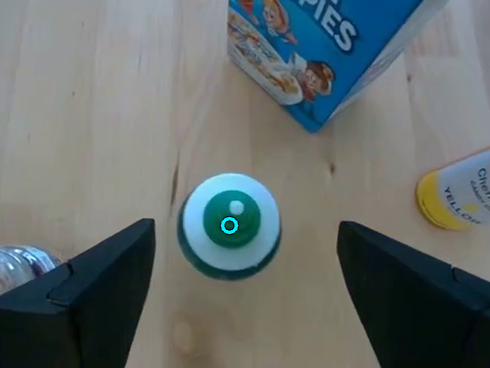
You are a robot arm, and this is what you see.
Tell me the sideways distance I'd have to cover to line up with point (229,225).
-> 0.006 metres to the left
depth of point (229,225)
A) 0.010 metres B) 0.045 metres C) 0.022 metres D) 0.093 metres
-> D) 0.093 metres
